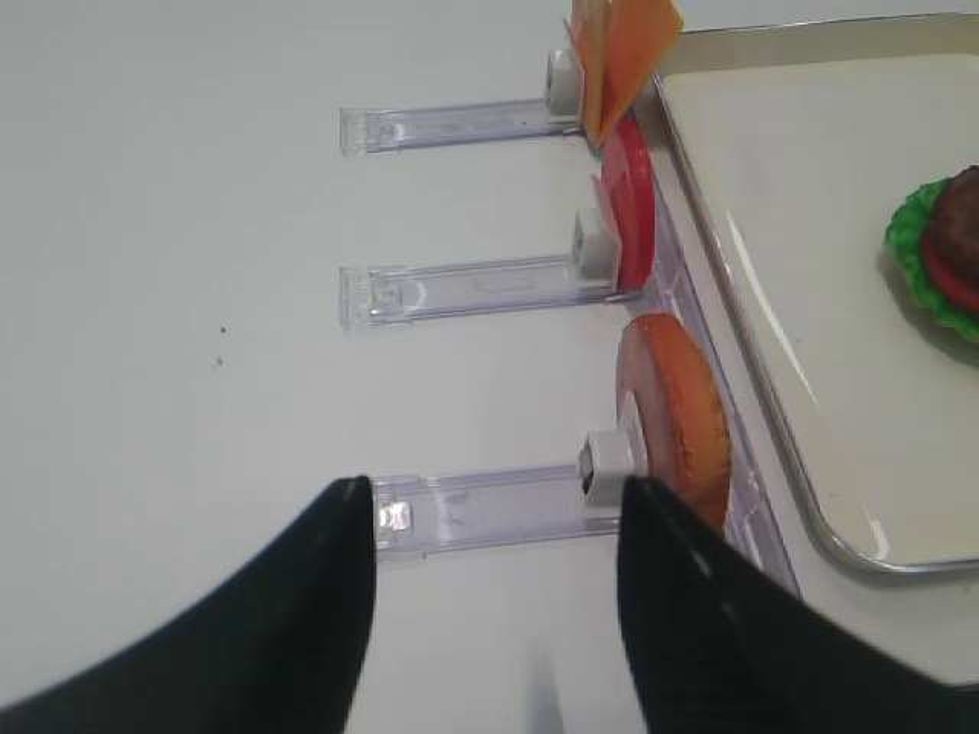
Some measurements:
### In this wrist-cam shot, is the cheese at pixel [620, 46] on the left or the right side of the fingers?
right

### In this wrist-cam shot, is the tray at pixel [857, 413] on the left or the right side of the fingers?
right

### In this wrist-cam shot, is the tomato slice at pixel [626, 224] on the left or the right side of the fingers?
right

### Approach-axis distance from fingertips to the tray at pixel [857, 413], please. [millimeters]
213 mm

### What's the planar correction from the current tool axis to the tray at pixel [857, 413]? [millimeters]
173 mm right, 95 mm down

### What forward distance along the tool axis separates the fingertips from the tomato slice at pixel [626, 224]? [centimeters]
25 cm

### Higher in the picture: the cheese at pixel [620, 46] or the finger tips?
the cheese at pixel [620, 46]

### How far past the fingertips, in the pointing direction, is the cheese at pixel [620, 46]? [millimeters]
346 mm

